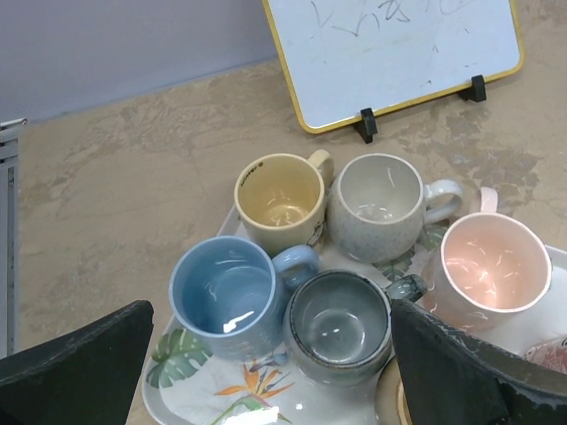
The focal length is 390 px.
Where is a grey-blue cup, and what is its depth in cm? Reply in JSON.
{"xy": [337, 315], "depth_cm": 37.9}
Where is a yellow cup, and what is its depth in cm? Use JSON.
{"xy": [279, 195], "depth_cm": 40.2}
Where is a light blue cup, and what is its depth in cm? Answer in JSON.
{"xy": [230, 291], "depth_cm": 40.0}
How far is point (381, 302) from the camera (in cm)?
31.1
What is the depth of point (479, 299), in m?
0.376
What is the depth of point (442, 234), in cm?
42.3
